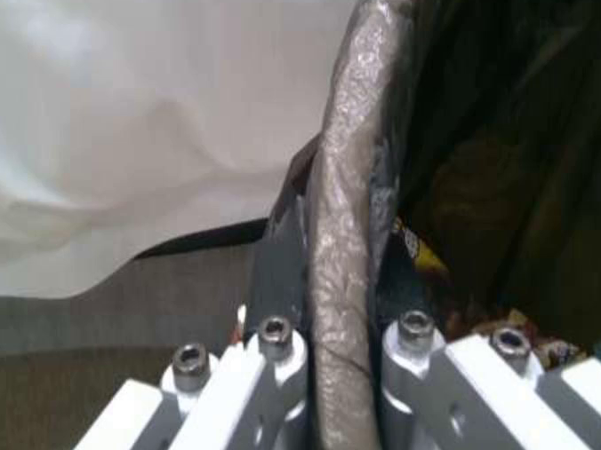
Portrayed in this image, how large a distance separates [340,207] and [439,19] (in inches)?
2.86

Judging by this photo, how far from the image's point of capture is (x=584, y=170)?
21.0 cm

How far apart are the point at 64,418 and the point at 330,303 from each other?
47.7 cm

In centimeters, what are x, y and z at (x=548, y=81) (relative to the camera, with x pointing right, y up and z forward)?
(10.9, 4.8, 19.4)

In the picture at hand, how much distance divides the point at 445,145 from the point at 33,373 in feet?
1.644

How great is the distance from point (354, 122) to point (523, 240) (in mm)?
159

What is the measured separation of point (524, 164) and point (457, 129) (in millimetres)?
40

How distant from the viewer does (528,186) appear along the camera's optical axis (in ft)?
0.724

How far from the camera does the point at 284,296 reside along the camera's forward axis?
0.110 m

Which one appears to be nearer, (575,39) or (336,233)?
(336,233)

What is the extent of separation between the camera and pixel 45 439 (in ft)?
1.487

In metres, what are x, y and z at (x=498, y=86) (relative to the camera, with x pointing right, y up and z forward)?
(0.088, 0.046, 0.195)

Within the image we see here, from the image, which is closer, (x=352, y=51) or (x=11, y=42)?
(x=352, y=51)

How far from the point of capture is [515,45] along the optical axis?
185 millimetres

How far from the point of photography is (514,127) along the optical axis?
206 mm

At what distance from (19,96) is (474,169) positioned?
0.236 m

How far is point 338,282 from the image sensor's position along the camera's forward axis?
0.103 metres

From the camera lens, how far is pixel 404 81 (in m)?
0.122

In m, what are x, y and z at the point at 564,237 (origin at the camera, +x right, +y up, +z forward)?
(0.135, -0.005, 0.227)

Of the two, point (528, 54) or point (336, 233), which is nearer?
point (336, 233)

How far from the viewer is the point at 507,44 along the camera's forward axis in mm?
184
